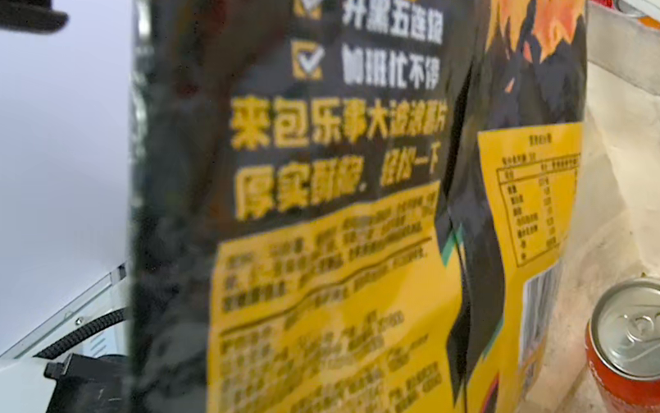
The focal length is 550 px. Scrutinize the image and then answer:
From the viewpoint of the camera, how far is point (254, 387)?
0.089 meters

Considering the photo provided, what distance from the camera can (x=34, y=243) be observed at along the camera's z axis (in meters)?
0.707

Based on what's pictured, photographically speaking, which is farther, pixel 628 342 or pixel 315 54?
pixel 628 342

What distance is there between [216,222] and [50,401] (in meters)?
0.371

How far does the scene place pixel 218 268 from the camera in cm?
8.0

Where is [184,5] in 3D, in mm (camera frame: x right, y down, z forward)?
(-15, -22, 69)

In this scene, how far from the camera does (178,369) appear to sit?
8.0cm

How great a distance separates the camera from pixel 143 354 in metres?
0.077

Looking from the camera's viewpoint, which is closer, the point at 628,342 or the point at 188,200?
the point at 188,200

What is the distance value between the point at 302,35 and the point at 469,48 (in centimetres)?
4.7

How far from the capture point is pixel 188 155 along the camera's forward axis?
0.074m

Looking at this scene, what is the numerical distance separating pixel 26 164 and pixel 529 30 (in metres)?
0.615

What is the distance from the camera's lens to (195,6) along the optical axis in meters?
0.070

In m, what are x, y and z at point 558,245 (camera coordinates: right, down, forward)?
(0.073, 0.012, 0.165)

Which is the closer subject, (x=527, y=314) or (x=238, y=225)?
(x=238, y=225)

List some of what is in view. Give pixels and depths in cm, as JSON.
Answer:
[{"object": "reddish-brown drink can", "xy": [644, 355], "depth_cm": 25.0}]

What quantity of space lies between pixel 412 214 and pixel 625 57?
16.2cm

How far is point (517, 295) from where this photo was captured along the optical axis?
0.498ft
